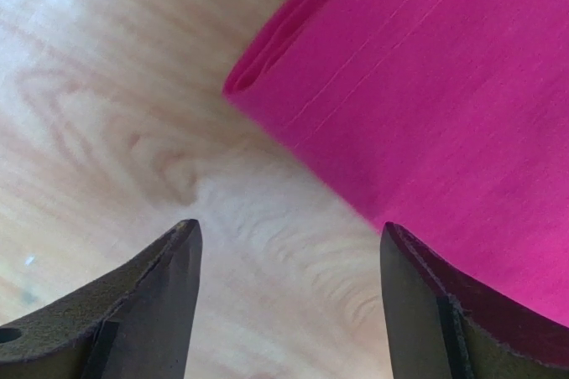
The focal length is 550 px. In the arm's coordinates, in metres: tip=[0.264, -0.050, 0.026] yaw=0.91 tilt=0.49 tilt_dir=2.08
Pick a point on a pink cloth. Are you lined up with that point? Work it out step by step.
Pink cloth: at (533, 70)
Where the gripper would land: (277, 204)
Gap right in the image: about 0.078 m
Gap up in the image: about 0.039 m
Image right, in the arm's axes = (cos(yaw), sin(yaw)) = (cos(0.91), sin(0.91)) = (0.614, 0.790)
Image up, in the arm's axes = (-sin(yaw), cos(yaw)) = (-0.790, 0.614)
Move = gap right * image right + gap up * image up = 0.078 * (0.614, 0.790) + 0.039 * (-0.790, 0.614) = (0.017, 0.086) m
Goal = tip + move = (0.264, -0.050) + (0.017, 0.086) = (0.281, 0.036) m
Distance to move = sqrt(0.017^2 + 0.086^2) = 0.088 m
Lined up (within 0.02 m)? 0.088 >= 0.02, so no
